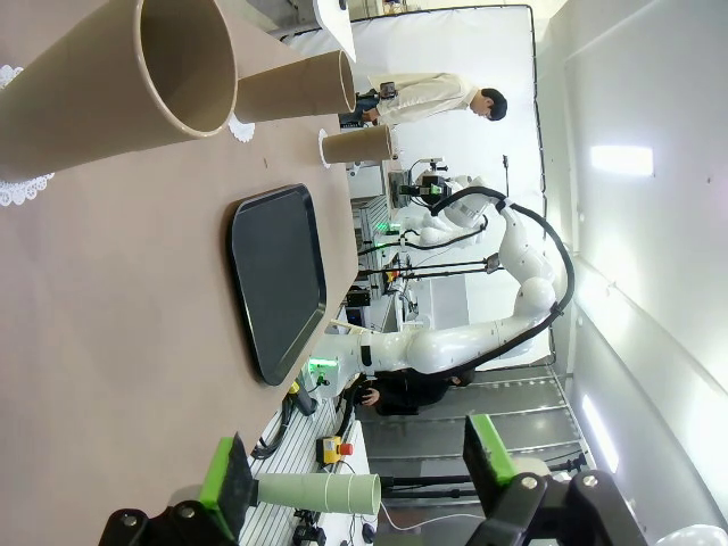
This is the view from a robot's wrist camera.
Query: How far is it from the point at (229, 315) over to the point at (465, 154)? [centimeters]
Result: about 336.5 cm
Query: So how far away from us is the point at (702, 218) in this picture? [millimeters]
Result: about 1717 mm
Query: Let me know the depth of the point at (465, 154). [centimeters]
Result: about 345.5 cm
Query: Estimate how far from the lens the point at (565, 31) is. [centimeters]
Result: about 311.2 cm
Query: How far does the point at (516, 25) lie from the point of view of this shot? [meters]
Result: about 2.906 m
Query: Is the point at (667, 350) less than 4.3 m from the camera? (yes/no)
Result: yes
